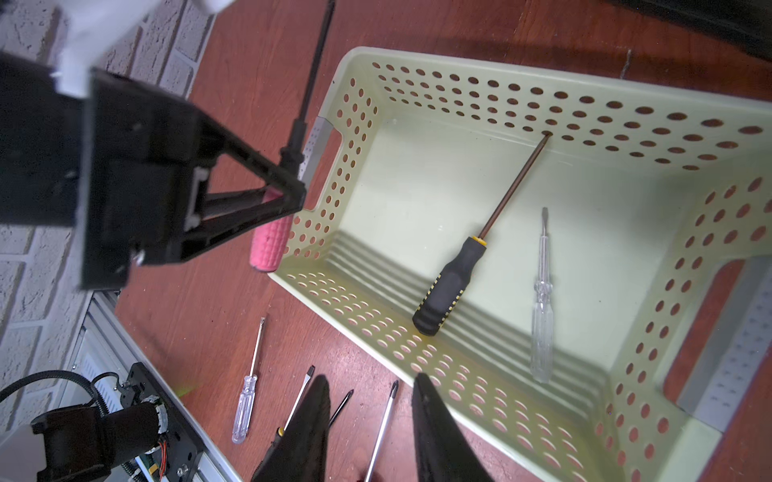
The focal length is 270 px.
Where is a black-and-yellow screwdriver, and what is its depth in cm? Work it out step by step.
Pixel: (442, 291)
Opposite edges: (420, 332), (543, 137)
Size in the image = sqrt((543 - 420)^2 + (332 - 137)^2) = 231 px
Actual size: about 18.7 cm
Distance from the camera = focal length * actual size / size in the image = 270 * 18.7 / 231 = 21.9 cm
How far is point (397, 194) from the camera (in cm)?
29.0
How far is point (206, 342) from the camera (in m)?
0.398
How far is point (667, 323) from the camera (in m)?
0.169
